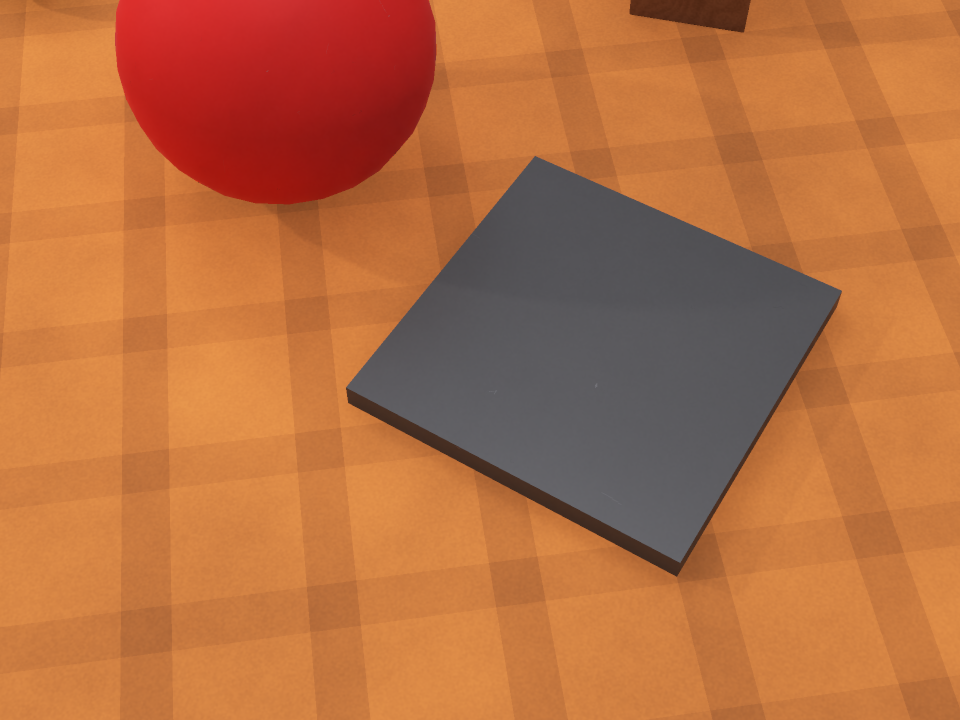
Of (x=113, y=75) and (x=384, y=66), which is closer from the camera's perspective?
(x=384, y=66)

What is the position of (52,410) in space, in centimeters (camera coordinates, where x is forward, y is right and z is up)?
(31.2, -9.6, -1.1)

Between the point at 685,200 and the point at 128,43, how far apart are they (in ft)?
0.45

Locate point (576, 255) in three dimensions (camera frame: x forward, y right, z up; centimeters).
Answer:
(33.0, 2.3, 2.5)

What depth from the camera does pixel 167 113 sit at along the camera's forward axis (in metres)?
0.31

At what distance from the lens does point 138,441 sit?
1.009ft

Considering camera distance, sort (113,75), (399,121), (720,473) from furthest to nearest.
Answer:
(113,75), (399,121), (720,473)

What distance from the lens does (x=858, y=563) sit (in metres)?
0.29

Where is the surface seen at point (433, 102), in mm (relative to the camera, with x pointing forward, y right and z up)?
(369, -12, 68)

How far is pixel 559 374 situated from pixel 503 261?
0.114 ft

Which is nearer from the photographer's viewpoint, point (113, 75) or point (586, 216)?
point (586, 216)

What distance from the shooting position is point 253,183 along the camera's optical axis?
317 mm

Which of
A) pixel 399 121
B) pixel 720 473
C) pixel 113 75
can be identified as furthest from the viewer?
pixel 113 75

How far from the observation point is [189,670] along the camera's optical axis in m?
0.28

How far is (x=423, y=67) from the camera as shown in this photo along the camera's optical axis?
0.32 metres

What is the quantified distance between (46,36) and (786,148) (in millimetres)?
203

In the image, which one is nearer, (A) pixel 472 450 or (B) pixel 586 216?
(A) pixel 472 450

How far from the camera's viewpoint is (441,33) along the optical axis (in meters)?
0.39

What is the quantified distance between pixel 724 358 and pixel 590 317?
0.104 feet

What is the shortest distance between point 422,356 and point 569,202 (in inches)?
2.27

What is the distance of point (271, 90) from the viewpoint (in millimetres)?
298

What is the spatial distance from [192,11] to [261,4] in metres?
0.01

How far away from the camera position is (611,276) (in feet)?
1.07
